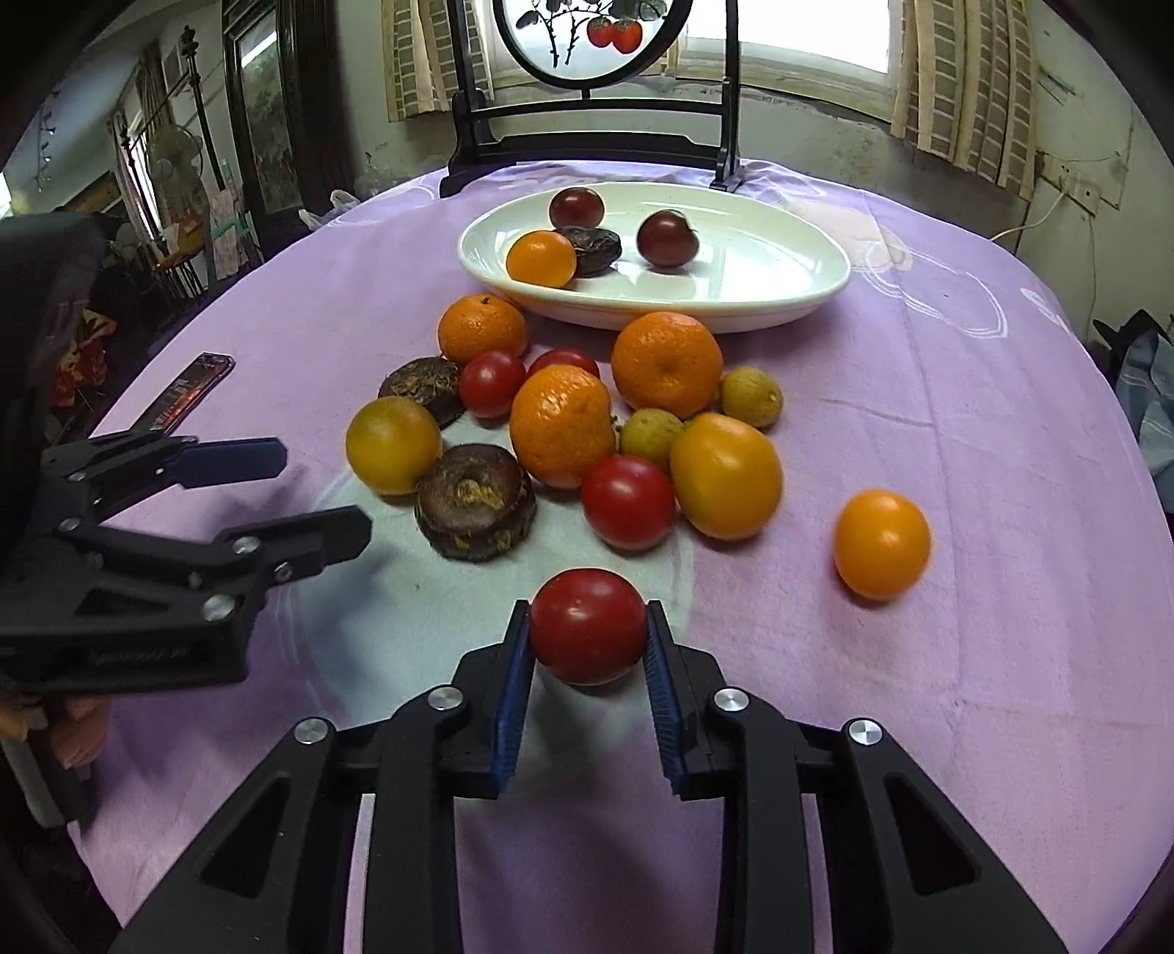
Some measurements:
> If the image is cropped to the columns between its left edge and the dark brown fruit at (475, 501)'s center, is the small orange fruit at (666, 359)'s center inside the crop?
No.
> Suppose the dark brown fruit at (475, 501) and the dark red fruit at (666, 240) traded spots. Would the dark brown fruit at (475, 501) then be farther from the camera than the dark red fruit at (666, 240)?
Yes.
> To close the gap between the dark red fruit at (666, 240) and the dark brown fruit at (475, 501) by moving only the dark brown fruit at (475, 501), which way should the arm slide it in the image, right or left?
Right.
> Printing this photo line by line beginning at the top, would the dark red fruit at (666, 240) start printing earlier than the dark brown fruit at (475, 501)?
Yes.
